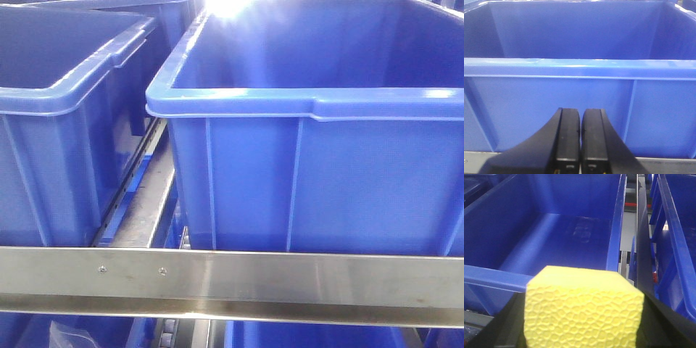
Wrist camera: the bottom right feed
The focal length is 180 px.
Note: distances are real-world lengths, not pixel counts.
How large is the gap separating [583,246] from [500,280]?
35.1cm

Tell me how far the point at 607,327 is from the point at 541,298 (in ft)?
0.106

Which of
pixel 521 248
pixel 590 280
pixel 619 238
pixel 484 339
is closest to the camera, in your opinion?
pixel 484 339

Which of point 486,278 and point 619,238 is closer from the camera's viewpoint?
point 486,278

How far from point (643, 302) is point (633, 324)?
0.049 ft

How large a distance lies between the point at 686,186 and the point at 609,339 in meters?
0.627

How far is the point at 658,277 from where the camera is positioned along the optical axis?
1.487 feet

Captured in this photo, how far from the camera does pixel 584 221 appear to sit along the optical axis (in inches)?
26.57

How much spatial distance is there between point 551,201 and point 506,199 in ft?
0.617

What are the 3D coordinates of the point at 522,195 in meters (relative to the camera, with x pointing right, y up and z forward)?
(-0.195, 0.206, 0.620)

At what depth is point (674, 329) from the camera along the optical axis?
70 millimetres

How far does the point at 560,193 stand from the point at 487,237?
306 mm

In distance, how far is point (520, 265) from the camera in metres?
0.516

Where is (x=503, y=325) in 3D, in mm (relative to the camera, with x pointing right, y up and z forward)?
(-32, -30, 76)

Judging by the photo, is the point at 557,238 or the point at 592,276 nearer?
the point at 592,276

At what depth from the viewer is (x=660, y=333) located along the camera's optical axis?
0.075 m

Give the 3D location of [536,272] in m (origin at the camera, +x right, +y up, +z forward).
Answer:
(-0.119, -0.048, 0.496)

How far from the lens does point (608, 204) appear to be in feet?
2.131

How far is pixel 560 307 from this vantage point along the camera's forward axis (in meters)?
0.078

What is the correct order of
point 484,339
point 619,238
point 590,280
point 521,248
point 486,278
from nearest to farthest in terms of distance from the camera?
1. point 484,339
2. point 590,280
3. point 486,278
4. point 619,238
5. point 521,248

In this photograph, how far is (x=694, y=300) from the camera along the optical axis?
0.226 m

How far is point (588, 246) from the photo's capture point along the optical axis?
581 mm

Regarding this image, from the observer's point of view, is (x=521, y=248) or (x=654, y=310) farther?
(x=521, y=248)
